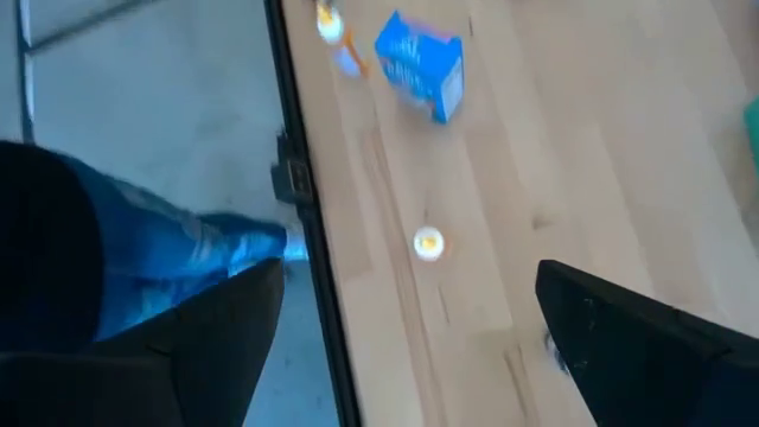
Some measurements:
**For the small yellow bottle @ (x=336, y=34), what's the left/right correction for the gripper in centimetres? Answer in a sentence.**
It's 6 centimeters to the left.

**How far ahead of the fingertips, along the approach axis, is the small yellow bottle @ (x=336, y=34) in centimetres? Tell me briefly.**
About 36 centimeters.

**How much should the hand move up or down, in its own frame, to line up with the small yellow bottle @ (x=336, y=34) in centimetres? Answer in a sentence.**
Moving 9 centimeters up aligns it.

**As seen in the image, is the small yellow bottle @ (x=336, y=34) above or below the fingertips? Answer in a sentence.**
In the image, the small yellow bottle @ (x=336, y=34) is above the fingertips.

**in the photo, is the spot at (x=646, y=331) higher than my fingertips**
No.

